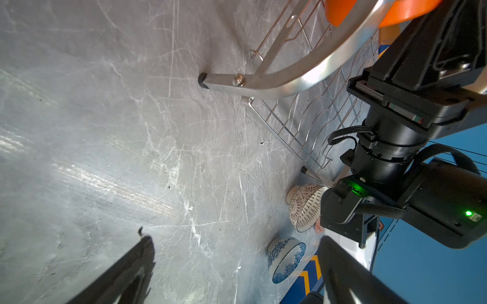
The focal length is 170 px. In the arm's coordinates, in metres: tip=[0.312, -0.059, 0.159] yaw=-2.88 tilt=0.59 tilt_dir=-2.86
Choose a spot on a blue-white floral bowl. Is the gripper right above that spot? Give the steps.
Blue-white floral bowl: at (286, 249)
Spot straight below the gripper: (165, 145)
Offset right in the image ≈ 0.214 m
Offset up in the image ≈ -0.293 m
Image right, in the arm's axes = (cos(yaw), sin(yaw)) = (cos(-2.88), sin(-2.88)) = (-0.966, -0.259)
Image up, in the arm's axes = (-sin(yaw), cos(yaw)) = (0.259, -0.966)
Move = offset right × image right + offset up × image up = 0.214 × (-0.966, -0.259) + (-0.293) × (0.259, -0.966) = (-0.283, 0.228) m
New position = tip + move = (0.312, -0.059) + (-0.283, 0.228) = (0.029, 0.169) m
Distance to move = √((-0.283)² + 0.228²) = 0.363 m
Lined up (within 0.02 m)? 0.363 ≥ 0.02, so no
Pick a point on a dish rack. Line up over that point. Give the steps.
Dish rack: at (305, 106)
Spot straight below the gripper: (165, 145)
Offset right in the image ≈ 0.257 m
Offset up in the image ≈ 0.013 m
Image right, in the arm's axes = (cos(yaw), sin(yaw)) = (cos(-2.88), sin(-2.88)) = (-0.966, -0.259)
Image up, in the arm's axes = (-sin(yaw), cos(yaw)) = (0.259, -0.966)
Move = offset right × image right + offset up × image up = 0.257 × (-0.966, -0.259) + 0.013 × (0.259, -0.966) = (-0.245, -0.079) m
New position = tip + move = (0.312, -0.059) + (-0.245, -0.079) = (0.067, -0.138) m
Distance to move = √((-0.245)² + (-0.079)²) = 0.257 m
Lined up already (within 0.02 m)? 0.257 ≥ 0.02, so no
